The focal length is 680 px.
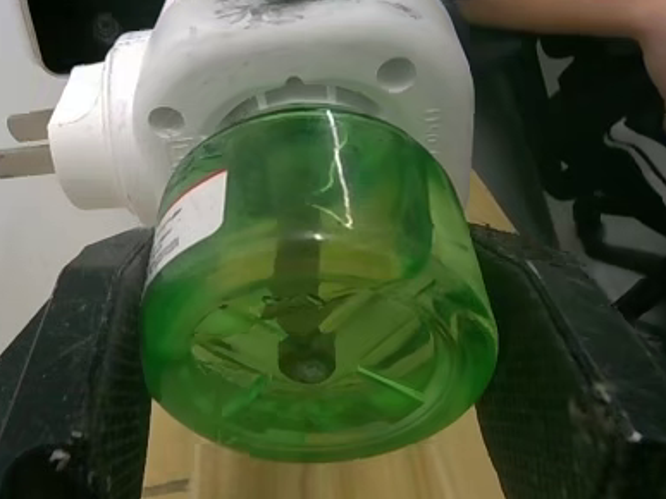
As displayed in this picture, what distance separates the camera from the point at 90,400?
60 millimetres

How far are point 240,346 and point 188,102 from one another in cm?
3.4

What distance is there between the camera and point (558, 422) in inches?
2.75

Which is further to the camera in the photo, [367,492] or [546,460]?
[367,492]

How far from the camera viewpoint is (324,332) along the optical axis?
0.249ft

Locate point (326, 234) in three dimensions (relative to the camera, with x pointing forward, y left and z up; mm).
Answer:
(69, 1, 2)

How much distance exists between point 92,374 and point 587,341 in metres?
0.05

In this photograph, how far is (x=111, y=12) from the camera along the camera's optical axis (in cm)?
17.0

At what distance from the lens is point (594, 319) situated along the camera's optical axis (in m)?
0.07

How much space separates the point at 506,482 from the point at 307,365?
1.09 inches

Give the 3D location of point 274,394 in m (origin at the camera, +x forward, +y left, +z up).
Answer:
(0.081, 0.007, -0.017)

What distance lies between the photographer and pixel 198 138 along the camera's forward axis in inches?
3.67

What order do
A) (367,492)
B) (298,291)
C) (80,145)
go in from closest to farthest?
1. (298,291)
2. (80,145)
3. (367,492)

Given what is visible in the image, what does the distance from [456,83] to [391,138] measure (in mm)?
14

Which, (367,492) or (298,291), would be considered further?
(367,492)

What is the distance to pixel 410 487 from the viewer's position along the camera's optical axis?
0.37 metres

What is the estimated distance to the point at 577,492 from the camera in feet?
0.22

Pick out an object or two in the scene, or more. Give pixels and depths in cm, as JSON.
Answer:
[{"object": "bottle", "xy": [312, 298], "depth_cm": 7.2}]
